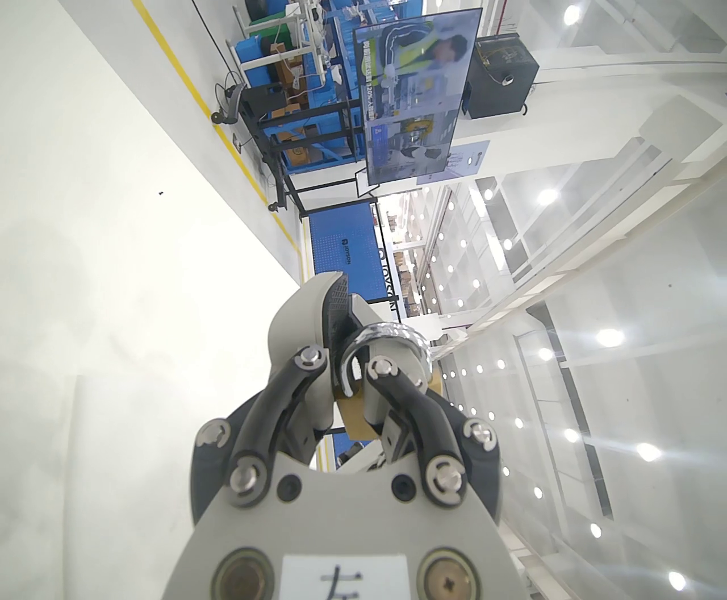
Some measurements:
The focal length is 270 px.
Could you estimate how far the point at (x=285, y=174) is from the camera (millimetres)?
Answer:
About 2840 millimetres
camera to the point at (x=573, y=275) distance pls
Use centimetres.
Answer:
About 663.7 centimetres
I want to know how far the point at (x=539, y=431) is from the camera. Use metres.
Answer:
About 7.237 metres
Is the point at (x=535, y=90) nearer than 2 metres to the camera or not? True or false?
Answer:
False
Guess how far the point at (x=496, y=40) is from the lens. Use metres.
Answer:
About 2.640 metres
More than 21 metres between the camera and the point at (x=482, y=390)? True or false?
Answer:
False
